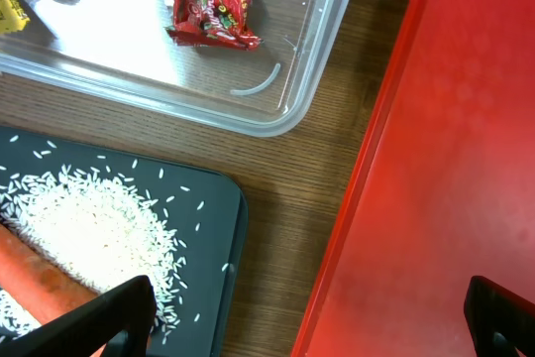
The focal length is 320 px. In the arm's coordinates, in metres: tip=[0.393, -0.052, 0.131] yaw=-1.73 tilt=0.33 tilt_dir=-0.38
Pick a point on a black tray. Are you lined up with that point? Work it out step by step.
Black tray: pixel (208, 199)
Going straight down, the gripper lands at: (296, 199)
Gap right in the image: about -0.063 m
Gap up in the image: about 0.000 m
Image right, in the arm's axes = (cos(yaw), sin(yaw)) = (cos(-1.73), sin(-1.73)) = (-0.159, -0.987)
Image up, in the arm's axes = (-sin(yaw), cos(yaw)) = (0.987, -0.159)
Move = gap right * image right + gap up * image up = -0.063 * (-0.159, -0.987) + 0.000 * (0.987, -0.159) = (0.010, 0.062) m
New position = tip + move = (0.393, -0.052) + (0.010, 0.062) = (0.403, 0.010) m
Distance to move = sqrt(0.010^2 + 0.062^2) = 0.063 m
Lined up (within 0.02 m)? 0.063 >= 0.02, so no
